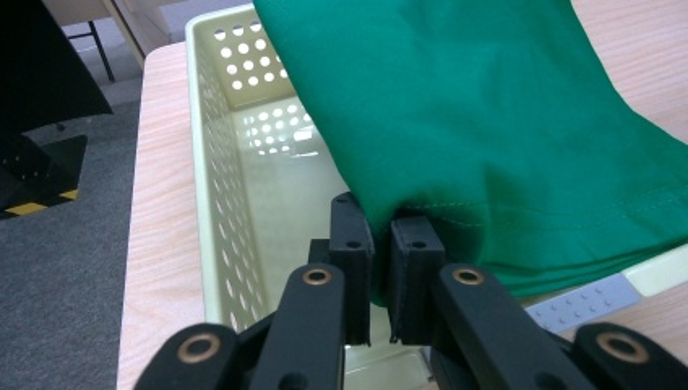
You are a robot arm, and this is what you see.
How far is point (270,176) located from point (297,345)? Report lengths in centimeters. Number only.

23

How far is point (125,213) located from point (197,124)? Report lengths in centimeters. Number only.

117

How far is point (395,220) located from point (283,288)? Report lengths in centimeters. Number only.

14

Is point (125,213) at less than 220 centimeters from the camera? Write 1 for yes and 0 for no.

1

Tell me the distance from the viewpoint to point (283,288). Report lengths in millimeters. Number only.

217

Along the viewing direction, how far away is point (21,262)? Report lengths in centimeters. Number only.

107

